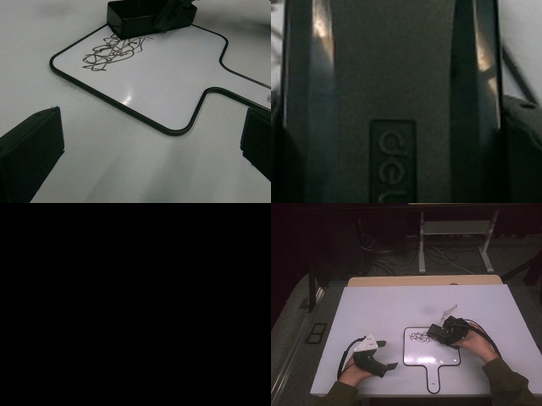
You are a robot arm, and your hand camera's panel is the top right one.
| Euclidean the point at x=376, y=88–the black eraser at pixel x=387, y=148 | 1.2 centimetres |
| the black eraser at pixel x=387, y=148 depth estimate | 7.7 centimetres |
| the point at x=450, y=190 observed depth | 7.8 centimetres |
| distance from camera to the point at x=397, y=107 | 7.8 centimetres |
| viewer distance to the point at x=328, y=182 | 7.5 centimetres |
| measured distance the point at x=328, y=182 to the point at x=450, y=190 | 2.2 centimetres |
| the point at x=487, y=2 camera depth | 8.4 centimetres |
